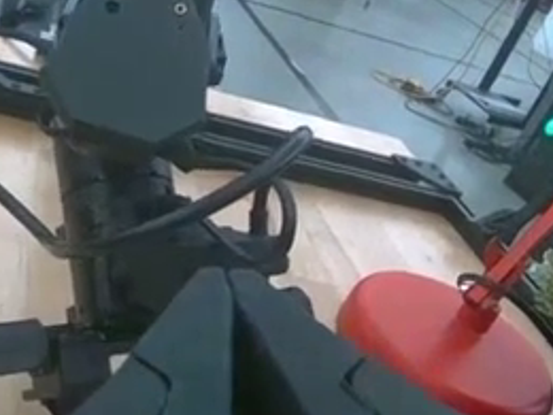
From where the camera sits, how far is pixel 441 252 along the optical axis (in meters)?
0.670

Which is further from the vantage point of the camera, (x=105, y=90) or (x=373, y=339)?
(x=373, y=339)

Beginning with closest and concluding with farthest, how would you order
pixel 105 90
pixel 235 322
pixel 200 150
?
pixel 235 322
pixel 105 90
pixel 200 150

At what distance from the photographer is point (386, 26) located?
4.625 metres

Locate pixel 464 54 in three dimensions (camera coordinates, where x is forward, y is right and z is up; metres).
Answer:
(4.332, 1.103, 0.921)

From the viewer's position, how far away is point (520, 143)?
11.901 ft

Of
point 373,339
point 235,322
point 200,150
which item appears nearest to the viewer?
point 235,322

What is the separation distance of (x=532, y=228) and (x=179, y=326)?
1.463ft

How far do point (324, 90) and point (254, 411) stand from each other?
356.5 centimetres

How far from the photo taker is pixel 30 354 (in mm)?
270

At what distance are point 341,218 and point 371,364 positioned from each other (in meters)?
0.578

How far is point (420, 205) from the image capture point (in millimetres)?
736

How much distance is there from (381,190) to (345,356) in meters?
0.650

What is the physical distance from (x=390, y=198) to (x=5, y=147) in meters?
0.386

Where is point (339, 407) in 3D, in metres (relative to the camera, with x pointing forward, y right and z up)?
(0.066, 0.005, -0.018)

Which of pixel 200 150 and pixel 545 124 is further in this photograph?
pixel 545 124

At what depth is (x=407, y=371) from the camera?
44.9cm

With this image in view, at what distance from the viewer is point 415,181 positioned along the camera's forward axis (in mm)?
755

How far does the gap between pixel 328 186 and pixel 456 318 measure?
0.222 metres

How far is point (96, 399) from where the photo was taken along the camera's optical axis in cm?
6.4

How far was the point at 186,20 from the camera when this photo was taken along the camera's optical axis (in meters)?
0.275

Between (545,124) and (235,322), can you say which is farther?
(545,124)

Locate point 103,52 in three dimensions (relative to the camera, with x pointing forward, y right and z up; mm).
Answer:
(260, -67, 61)
